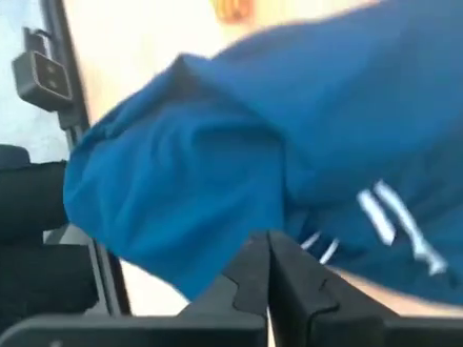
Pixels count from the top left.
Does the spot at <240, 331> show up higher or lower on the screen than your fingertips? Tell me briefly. In the photo, the spot at <240, 331> appears lower than the fingertips.
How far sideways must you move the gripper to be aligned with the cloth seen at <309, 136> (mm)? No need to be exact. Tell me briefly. Probably 28 mm right.
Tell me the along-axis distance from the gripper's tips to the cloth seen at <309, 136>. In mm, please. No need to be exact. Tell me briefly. About 67 mm along the axis.
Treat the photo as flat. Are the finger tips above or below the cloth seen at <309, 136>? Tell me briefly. The finger tips appear below the cloth seen at <309, 136> in the photo.
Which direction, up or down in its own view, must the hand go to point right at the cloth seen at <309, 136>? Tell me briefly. Up, in its own frame.
